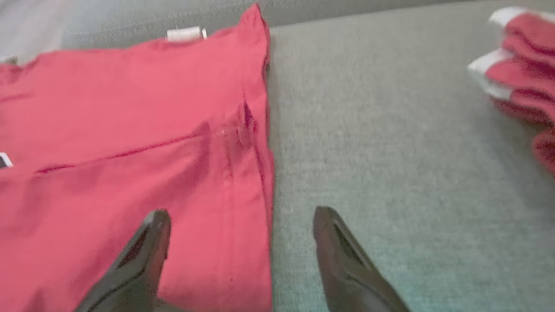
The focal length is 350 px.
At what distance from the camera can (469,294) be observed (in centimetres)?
11.7

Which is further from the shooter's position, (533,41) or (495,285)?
(533,41)

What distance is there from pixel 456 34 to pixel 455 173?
0.428 ft

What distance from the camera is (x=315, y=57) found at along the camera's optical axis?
237 mm

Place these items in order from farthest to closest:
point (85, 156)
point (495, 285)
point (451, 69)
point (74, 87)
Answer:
point (74, 87), point (451, 69), point (85, 156), point (495, 285)

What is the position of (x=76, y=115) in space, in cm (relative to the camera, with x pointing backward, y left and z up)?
(-21.4, 12.7, 2.6)

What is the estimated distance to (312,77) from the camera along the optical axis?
21.6 centimetres

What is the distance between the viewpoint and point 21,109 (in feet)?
0.749

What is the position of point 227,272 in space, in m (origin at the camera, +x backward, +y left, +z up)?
(-0.113, 0.016, -0.039)

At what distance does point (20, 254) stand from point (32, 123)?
0.112 meters

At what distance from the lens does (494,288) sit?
11.8cm

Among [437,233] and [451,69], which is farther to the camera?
[451,69]

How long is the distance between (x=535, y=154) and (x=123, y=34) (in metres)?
0.424

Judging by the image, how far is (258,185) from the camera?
14.3cm

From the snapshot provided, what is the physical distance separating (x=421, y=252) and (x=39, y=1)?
198.8 centimetres

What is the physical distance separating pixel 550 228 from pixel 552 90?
48mm

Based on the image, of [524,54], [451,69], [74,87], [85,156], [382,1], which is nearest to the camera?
[524,54]

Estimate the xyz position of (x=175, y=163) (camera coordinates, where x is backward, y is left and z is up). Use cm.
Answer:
(-15.0, 4.4, -0.3)

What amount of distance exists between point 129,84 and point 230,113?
0.117 m

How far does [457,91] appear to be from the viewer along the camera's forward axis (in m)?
0.192

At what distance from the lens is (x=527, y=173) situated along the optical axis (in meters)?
0.149

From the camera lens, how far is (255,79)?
0.638 ft

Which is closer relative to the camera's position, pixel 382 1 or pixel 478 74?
pixel 478 74
